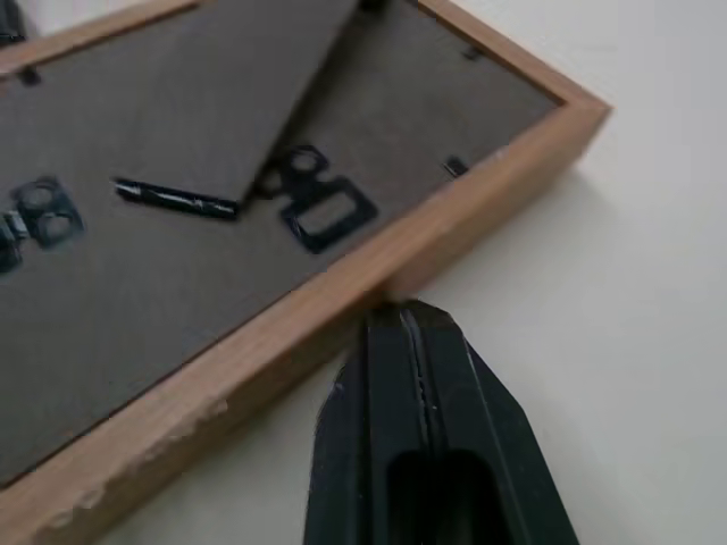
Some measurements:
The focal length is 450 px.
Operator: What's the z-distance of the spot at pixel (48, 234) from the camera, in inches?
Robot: 4 inches
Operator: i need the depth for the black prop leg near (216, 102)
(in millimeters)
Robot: 117 millimeters
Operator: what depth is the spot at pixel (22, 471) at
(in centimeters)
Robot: 7 centimeters
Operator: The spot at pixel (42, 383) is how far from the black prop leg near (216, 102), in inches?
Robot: 3 inches
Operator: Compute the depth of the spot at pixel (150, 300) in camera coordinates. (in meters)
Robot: 0.09 meters
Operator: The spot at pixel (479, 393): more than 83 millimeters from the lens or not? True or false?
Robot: false
